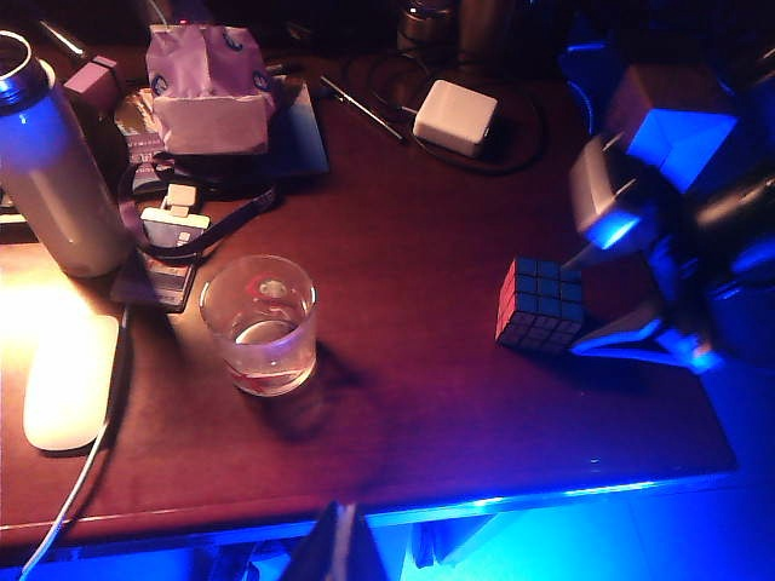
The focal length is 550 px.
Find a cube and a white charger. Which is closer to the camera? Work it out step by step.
Cube: at (541, 306), depth: about 44.8 cm
White charger: at (457, 118), depth: about 61.5 cm
Compare the depths: 44.8 < 61.5
Closer to the camera: cube
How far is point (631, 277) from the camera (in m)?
0.549
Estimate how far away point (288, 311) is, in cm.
46.2
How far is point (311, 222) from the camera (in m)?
0.552
